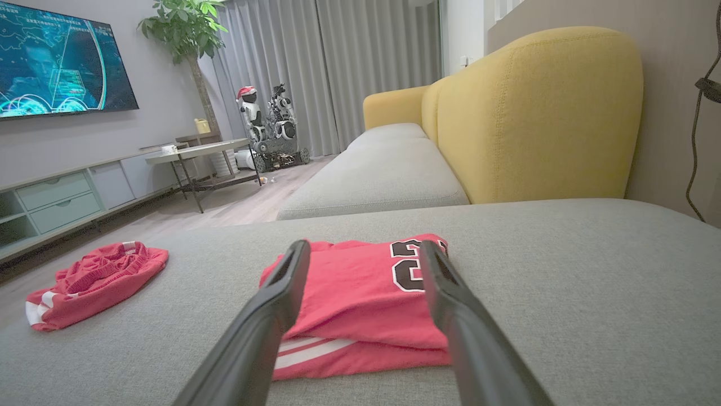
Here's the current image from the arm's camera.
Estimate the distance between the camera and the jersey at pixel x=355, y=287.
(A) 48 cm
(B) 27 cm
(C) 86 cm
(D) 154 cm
B

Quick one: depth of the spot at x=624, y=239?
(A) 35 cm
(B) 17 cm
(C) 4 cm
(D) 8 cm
A

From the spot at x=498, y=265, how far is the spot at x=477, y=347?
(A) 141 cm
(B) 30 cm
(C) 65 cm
B

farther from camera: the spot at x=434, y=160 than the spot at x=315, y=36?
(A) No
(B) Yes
A

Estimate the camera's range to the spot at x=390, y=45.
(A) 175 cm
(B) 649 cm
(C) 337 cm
C

